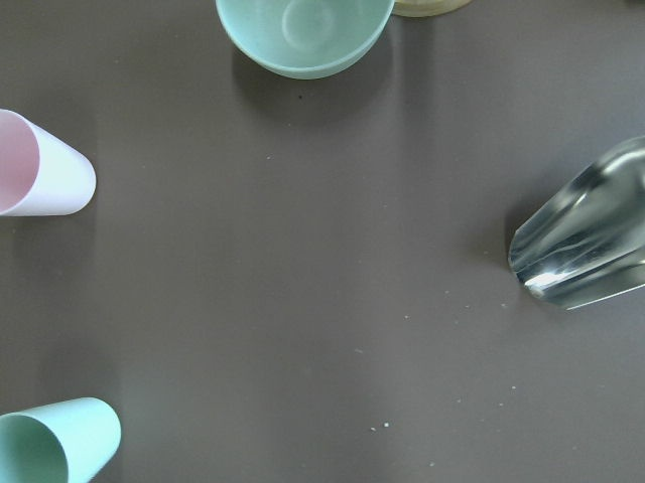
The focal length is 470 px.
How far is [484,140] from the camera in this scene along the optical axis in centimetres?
37.3

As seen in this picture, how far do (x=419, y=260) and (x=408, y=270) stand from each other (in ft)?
0.039

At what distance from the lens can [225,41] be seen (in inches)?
15.87

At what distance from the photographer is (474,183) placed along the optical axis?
0.372 metres

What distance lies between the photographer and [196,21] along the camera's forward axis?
407 mm

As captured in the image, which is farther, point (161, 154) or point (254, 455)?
point (161, 154)

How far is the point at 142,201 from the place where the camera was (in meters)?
0.402

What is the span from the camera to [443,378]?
364mm

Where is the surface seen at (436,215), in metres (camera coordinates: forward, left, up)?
(0.373, -0.091, 0.019)

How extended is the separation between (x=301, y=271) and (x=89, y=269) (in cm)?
18.6

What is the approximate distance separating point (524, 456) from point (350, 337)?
0.159 m

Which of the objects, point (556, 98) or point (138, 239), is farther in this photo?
point (138, 239)

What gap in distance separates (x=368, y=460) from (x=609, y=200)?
0.871ft

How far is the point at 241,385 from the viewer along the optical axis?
0.381 metres

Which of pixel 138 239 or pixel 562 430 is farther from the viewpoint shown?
pixel 138 239

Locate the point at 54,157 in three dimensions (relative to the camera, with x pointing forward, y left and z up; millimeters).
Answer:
(345, 199, 61)

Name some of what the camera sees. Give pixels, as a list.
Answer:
- glass scoop [585,243]

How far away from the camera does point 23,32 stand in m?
0.426
